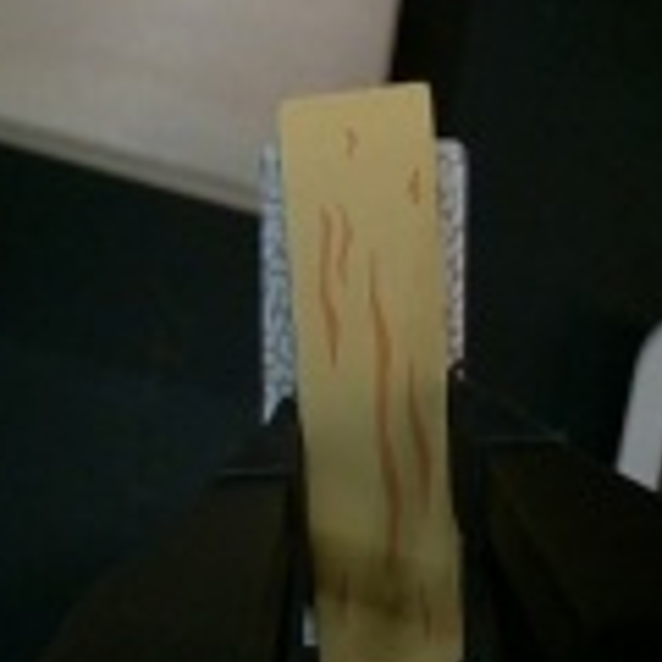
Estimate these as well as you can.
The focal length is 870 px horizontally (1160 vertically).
* **farther target (the spot at x=151, y=74, the spot at x=559, y=195):** The spot at x=559, y=195.
* **camera-to-spot at x=19, y=471 distance:** 12.0 inches.
* **distance camera to the spot at x=570, y=267:** 11.8 inches.
* **the spot at x=168, y=223 distance from viewpoint:** 11.9 inches.
* **the spot at x=201, y=234 depth estimate:** 11.9 inches.
* **the spot at x=46, y=499 observed depth:** 12.0 inches.
